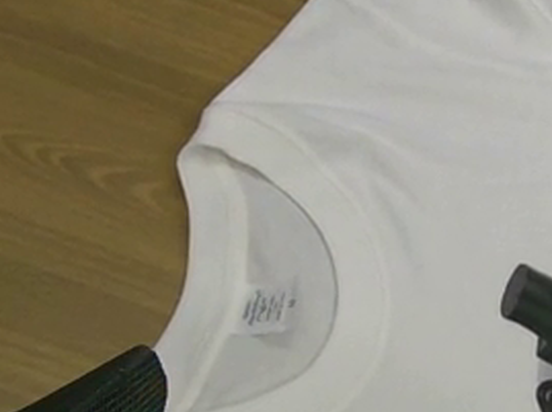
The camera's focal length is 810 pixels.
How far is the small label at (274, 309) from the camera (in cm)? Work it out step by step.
Real size ≈ 2.5 cm
Opposite edges: (242, 311), (295, 308)
Apparent size = sqrt((295 - 242)^2 + (311 - 308)^2) = 53 px
Depth = focal length * real size / apparent size = 810 * 2.5 / 53 = 38.2 cm
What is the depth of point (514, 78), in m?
0.496
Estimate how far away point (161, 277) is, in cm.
37.3
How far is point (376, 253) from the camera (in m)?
0.412
